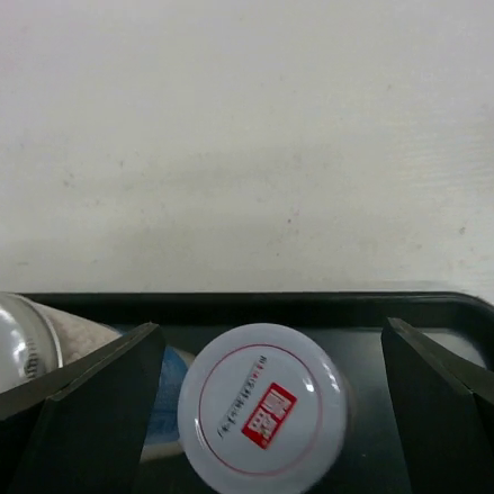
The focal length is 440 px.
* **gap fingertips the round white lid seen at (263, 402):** 26mm
